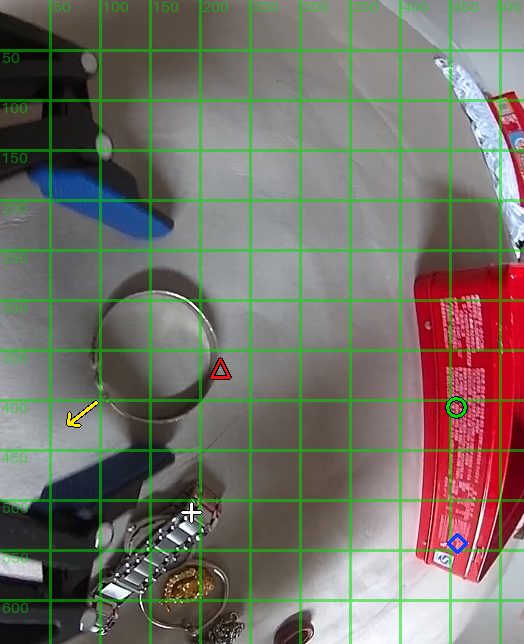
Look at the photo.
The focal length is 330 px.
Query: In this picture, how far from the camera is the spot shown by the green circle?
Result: Close to 180 mm.
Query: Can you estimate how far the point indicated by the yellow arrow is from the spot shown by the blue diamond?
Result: It's about 270 mm.
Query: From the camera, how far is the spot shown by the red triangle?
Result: I'd say 128 mm.
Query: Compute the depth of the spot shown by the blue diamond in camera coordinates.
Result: It's 172 mm away.
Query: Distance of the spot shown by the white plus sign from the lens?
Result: Around 108 mm.
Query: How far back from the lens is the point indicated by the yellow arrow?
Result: Estimated at 96 mm.
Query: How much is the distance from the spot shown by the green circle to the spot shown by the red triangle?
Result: Roughly 158 mm.
